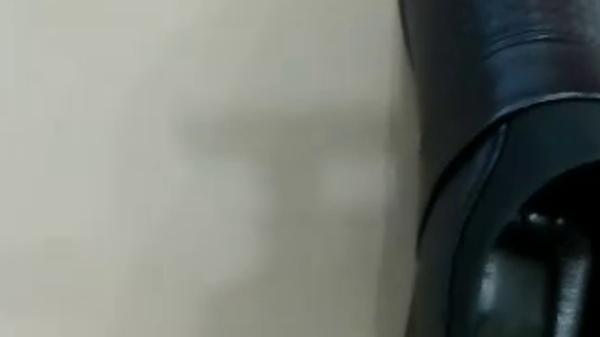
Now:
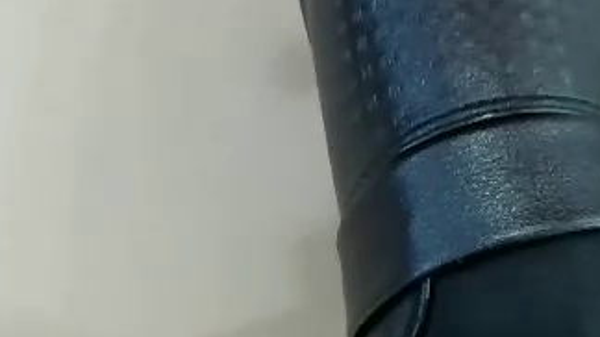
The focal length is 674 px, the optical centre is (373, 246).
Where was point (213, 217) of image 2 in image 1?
[250, 174]
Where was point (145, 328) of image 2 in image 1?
[146, 266]
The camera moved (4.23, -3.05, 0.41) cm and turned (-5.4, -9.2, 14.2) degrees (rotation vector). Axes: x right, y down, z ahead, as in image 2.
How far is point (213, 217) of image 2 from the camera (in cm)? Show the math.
In image 1: (250, 174)
Lens distortion: small
With the camera's turn undone = (250, 174) rotated by (5.4, 9.2, -14.2) degrees = (336, 130)
Shift in x = 336 - 213 = 123 px
Pixels from centre = 336 - 373 = -37 px
Depth = (focal length * move right - pixels from centre * move ahead) / shift = (674 * 4.23 - (-37) * 0.41) / 123 = (2851.02 - (-15.17)) / 123 = 2866.19 / 123 = 23.3 cm
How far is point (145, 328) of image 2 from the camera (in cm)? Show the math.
In image 1: (146, 266)
Lens distortion: too large to triangulate
Depth by eye ≈ 24.0 cm
